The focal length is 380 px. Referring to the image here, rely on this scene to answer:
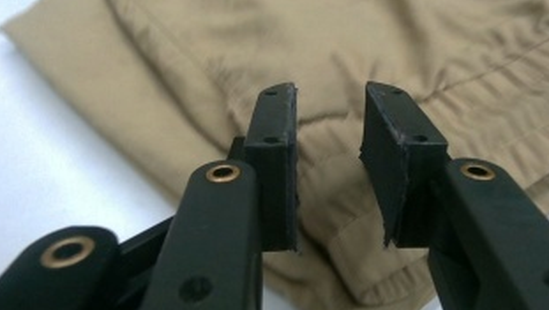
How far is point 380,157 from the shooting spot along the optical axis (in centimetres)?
9.6

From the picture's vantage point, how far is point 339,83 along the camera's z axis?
0.16m

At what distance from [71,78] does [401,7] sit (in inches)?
6.20

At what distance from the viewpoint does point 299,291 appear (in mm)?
110

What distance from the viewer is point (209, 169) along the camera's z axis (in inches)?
3.13

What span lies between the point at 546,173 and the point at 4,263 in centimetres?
18.5

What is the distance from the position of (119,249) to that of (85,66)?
0.436 feet

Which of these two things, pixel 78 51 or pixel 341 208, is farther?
pixel 78 51

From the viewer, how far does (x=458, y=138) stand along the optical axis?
0.471ft

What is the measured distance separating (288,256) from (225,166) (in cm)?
4.6

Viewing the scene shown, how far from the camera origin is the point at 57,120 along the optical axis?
0.16 m

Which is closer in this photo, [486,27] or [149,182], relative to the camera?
[149,182]

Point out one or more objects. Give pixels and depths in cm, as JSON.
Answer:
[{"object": "waistband", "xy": [352, 238], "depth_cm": 11.2}]

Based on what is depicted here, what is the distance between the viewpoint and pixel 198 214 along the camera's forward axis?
67mm

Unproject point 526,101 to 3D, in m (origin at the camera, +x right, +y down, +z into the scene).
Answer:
(0.107, -0.023, 0.151)

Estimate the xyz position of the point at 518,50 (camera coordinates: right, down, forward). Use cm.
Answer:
(11.6, -5.0, 17.0)

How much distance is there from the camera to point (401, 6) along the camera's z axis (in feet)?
0.62

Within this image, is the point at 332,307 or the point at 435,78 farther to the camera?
the point at 435,78
